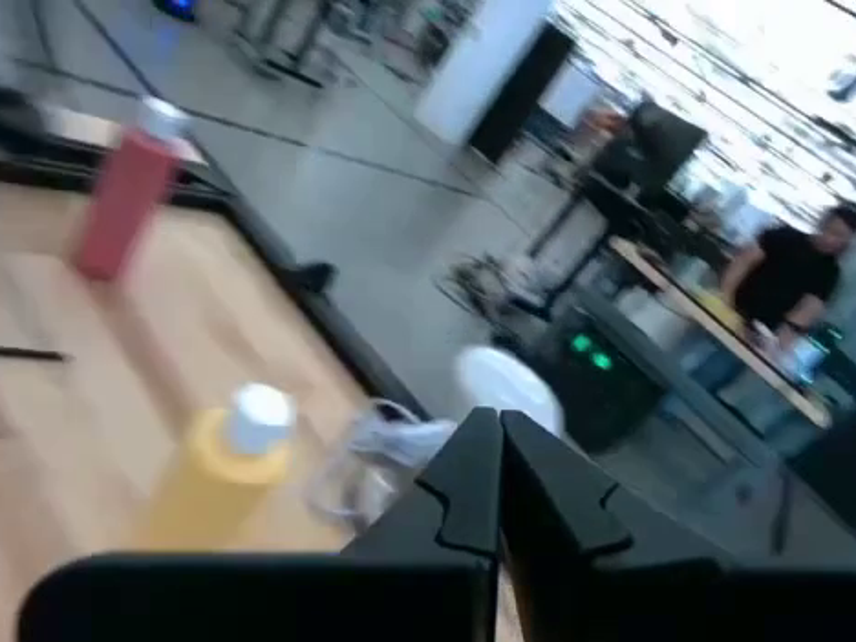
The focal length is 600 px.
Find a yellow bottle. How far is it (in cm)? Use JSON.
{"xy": [229, 465], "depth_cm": 27.8}
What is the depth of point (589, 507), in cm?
6.9
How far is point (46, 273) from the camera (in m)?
0.49
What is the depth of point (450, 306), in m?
3.38
